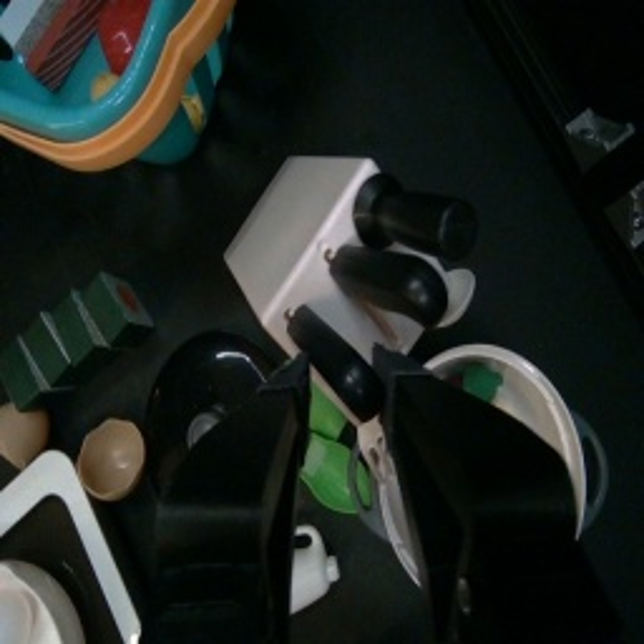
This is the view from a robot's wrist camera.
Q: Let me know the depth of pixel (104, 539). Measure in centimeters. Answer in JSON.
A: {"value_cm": 26.6}
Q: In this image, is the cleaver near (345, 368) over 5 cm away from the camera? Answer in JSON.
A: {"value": true}
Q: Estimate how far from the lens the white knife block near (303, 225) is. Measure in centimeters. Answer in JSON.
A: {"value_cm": 17.9}
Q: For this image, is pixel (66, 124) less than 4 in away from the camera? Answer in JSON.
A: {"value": false}
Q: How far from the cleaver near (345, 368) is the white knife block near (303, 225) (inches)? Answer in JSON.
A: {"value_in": 2.9}
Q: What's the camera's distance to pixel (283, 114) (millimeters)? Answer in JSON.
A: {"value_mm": 308}
